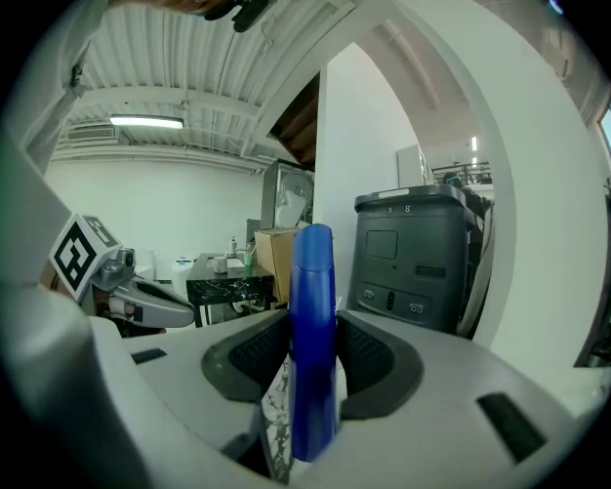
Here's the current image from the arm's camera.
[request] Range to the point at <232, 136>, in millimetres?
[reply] 2168mm.
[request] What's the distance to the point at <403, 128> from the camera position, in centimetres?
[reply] 160.7cm.
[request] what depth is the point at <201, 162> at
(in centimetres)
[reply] 244.3cm.
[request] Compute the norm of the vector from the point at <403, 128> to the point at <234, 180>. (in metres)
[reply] 3.374m.
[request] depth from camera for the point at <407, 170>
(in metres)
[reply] 1.315m.
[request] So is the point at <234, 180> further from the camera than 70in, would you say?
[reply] Yes.
